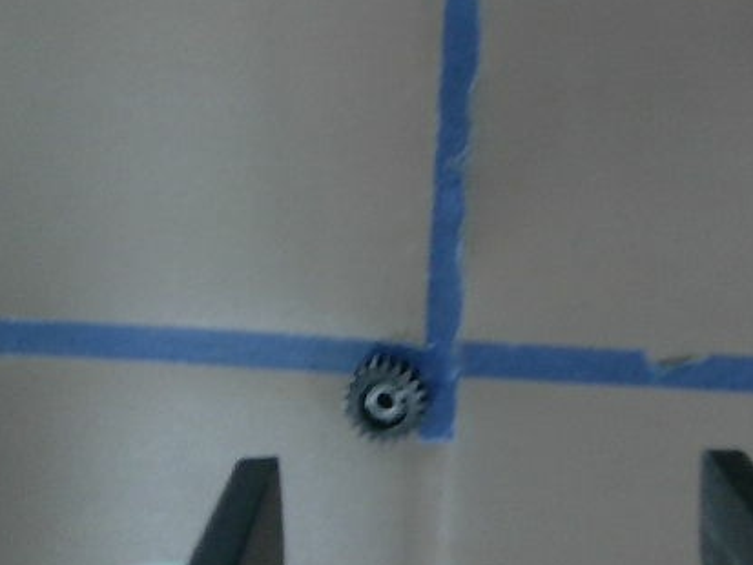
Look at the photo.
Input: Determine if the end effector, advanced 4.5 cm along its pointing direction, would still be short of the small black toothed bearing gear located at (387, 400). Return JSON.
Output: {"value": true}
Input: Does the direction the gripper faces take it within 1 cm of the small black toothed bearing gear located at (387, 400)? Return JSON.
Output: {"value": false}
